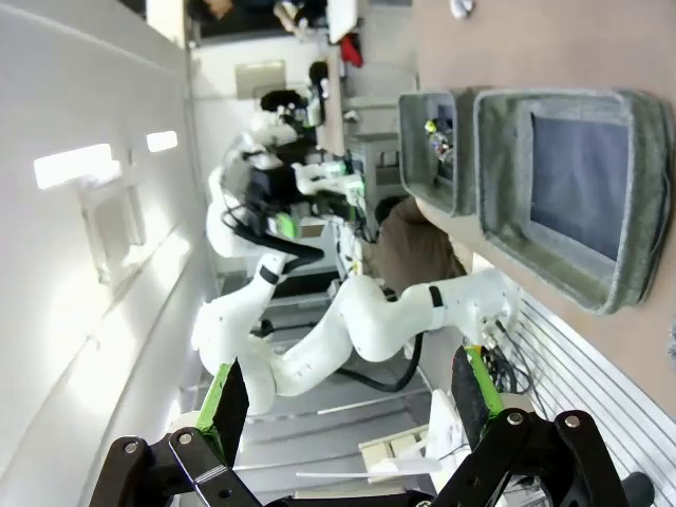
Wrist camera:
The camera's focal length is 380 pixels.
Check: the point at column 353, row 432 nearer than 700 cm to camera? yes
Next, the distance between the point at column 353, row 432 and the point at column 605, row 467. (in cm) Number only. 406.2
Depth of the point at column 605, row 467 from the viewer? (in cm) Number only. 6.8
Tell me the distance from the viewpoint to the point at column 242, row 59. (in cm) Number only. 512.9
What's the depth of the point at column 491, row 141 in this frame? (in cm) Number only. 51.6
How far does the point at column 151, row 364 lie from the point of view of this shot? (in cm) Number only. 295.2
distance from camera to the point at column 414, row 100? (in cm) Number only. 80.3
